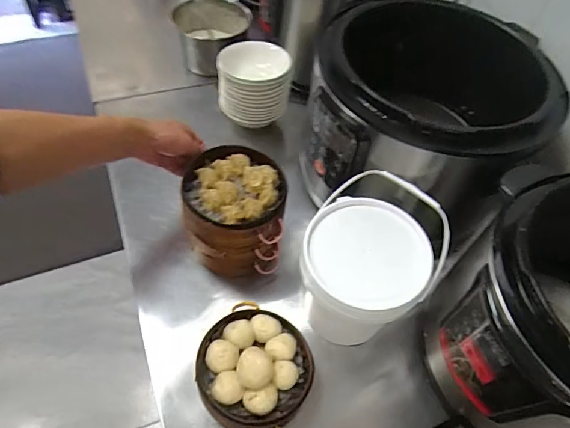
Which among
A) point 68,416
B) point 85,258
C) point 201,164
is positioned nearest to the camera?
point 201,164

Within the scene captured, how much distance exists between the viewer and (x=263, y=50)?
2.986ft

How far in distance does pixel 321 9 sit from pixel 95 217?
104.6cm

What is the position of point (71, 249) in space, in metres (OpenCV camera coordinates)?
(-0.780, 0.131, 1.519)

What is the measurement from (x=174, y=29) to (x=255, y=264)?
64.7 cm

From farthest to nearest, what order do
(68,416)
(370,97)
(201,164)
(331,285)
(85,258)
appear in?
(85,258) → (68,416) → (201,164) → (370,97) → (331,285)

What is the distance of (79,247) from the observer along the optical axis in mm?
1518

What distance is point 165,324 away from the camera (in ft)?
2.340

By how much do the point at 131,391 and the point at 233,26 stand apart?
3.732ft

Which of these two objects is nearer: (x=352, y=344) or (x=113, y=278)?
(x=352, y=344)

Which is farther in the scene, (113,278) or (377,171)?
(113,278)

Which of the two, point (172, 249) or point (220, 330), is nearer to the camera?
point (220, 330)

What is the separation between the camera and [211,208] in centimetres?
64.6

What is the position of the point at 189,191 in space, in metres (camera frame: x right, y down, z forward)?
(-0.149, -0.035, 0.653)

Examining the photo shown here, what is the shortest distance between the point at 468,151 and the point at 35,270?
1.521m

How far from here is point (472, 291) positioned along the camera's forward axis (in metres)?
0.504

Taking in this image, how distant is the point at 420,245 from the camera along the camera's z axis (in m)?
0.581

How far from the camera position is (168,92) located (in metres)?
1.054

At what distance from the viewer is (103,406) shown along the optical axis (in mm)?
1334

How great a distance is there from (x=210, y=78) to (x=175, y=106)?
4.68 inches

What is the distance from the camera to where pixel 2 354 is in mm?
1374

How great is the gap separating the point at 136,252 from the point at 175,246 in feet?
0.228

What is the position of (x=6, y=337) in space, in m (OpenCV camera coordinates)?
(-0.942, 0.419, 1.411)
